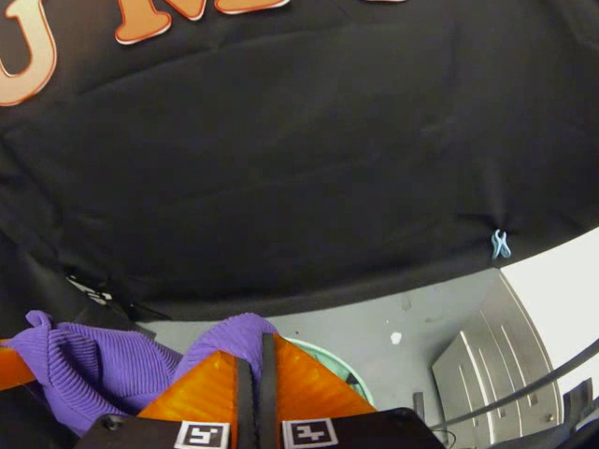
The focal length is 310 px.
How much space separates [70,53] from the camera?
1.300 feet

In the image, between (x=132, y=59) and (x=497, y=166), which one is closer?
(x=132, y=59)

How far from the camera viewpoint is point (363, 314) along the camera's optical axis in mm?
1236

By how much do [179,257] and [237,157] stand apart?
406 mm

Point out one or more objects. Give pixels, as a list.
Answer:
- purple garment (98, 369)

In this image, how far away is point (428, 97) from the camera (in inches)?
26.61

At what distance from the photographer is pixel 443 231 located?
1023mm

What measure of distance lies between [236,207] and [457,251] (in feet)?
3.044

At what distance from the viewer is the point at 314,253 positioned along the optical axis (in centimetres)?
94.6

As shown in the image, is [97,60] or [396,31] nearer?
[97,60]

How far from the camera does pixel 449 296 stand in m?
1.214

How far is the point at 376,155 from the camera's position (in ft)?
2.493

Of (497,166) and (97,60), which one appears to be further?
(497,166)

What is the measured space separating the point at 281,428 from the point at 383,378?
114.1cm

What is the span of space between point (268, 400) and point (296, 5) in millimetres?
706

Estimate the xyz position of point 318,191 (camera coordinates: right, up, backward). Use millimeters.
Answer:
(51, 98, -791)

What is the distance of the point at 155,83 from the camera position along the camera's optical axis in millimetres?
509

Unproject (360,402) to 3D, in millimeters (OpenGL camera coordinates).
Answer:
(25, -72, -88)
